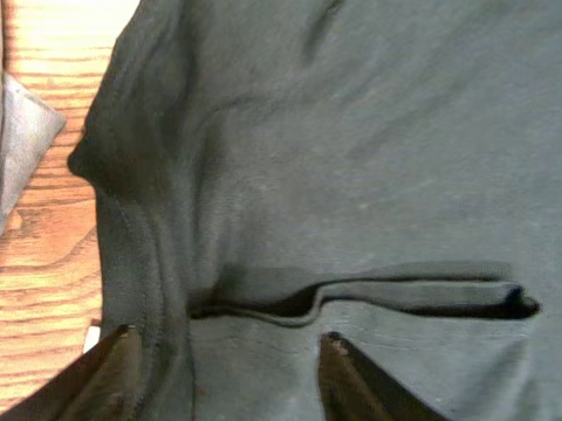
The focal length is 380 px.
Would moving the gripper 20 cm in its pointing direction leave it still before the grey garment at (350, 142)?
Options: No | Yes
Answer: No
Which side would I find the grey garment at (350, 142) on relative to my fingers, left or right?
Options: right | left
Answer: right
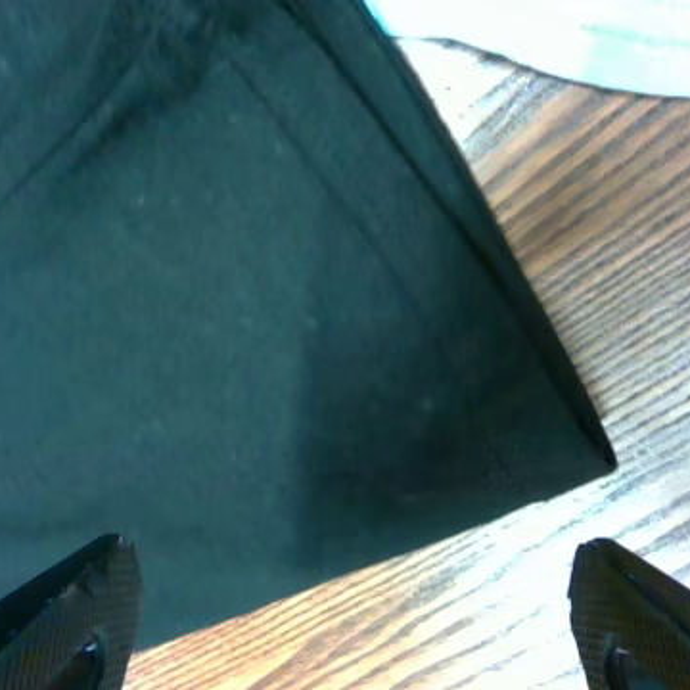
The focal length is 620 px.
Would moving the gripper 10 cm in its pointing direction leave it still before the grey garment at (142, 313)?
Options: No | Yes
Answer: No
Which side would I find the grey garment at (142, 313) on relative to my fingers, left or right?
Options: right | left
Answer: left
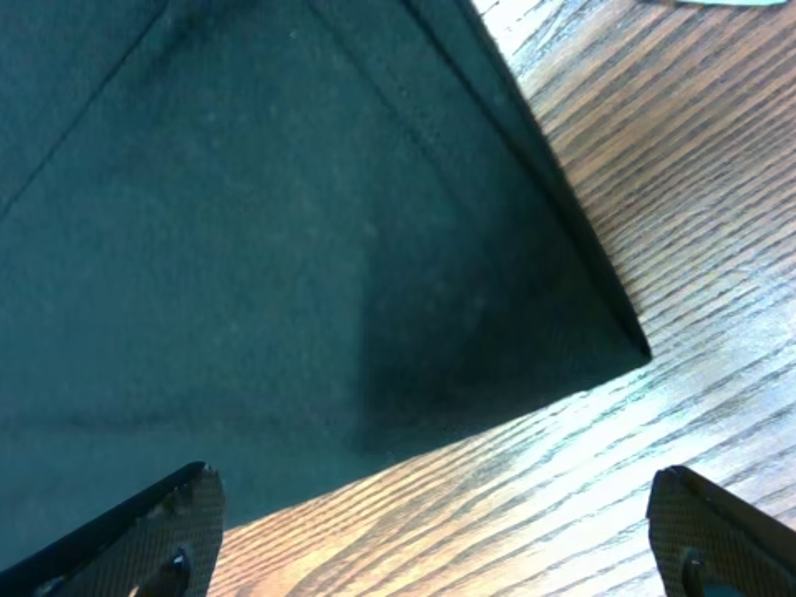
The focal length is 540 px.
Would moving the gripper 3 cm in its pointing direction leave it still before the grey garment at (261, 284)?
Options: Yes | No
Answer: Yes
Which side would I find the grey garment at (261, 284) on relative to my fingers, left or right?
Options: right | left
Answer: left
